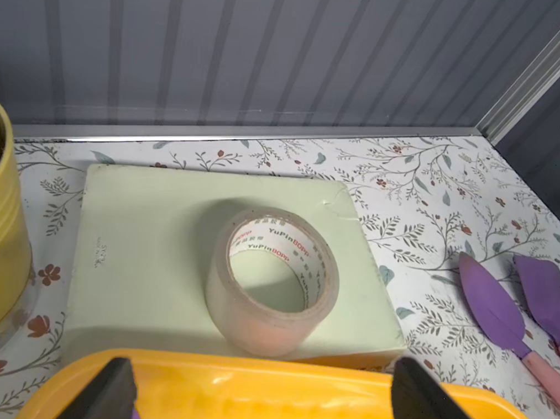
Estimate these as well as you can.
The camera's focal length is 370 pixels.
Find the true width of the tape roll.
0.092m.

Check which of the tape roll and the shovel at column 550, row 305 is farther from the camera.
The shovel.

